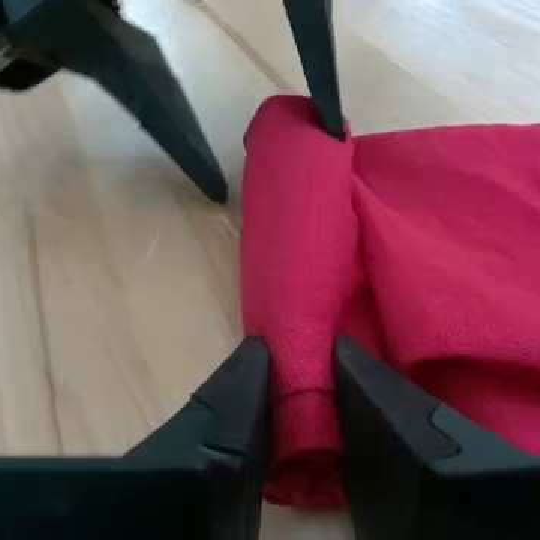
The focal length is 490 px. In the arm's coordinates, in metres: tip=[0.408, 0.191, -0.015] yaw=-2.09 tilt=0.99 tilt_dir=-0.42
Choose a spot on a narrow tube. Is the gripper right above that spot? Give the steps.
Narrow tube: at (293, 287)
Spot straight below the gripper: (304, 353)
Error right in the image ~ -0.001 m
Error up in the image ~ 0.014 m
Image right, in the arm's axes = (cos(yaw), sin(yaw)) = (cos(-2.09), sin(-2.09)) = (-0.496, -0.868)
Image up, in the arm's axes = (-sin(yaw), cos(yaw)) = (0.868, -0.496)
Move = error right * image right + error up * image up = -0.001 * (-0.496, -0.868) + 0.014 * (0.868, -0.496) = (0.013, -0.006) m
New position = tip + move = (0.408, 0.191) + (0.013, -0.006) = (0.421, 0.185) m
Distance to move = sqrt(0.013**2 + (-0.006)**2) = 0.014 m
Lined up (within 0.02 m)? 0.014 < 0.02, so yes
